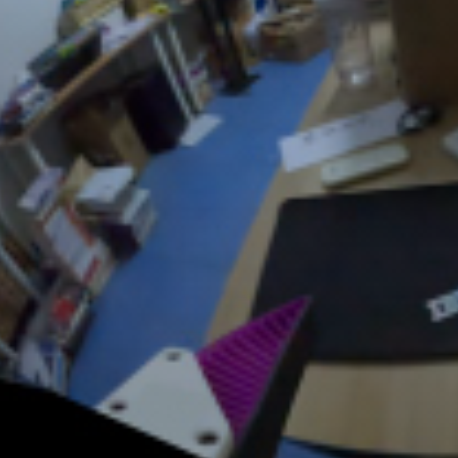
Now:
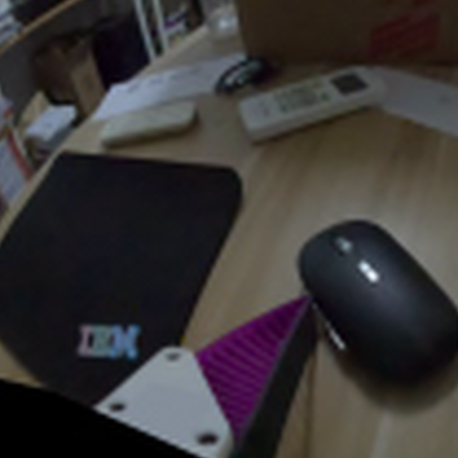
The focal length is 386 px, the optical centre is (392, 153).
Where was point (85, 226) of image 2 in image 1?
[375, 245]
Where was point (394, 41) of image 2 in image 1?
out of view
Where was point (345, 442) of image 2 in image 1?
out of view
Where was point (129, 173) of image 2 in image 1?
[387, 202]
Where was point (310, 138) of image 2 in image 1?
out of view
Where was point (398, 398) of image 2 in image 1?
out of view
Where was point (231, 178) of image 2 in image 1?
out of view
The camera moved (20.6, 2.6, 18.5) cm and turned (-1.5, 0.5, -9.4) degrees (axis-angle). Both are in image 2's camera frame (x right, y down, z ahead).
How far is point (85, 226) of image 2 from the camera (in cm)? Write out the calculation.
In image 1: (375, 245)
Lens distortion: too large to triangulate
Estimated depth ≈ 22.7 cm
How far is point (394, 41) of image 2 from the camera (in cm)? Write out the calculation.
In image 1: out of view, so can't triangulate
Estimated depth ≈ 40.0 cm
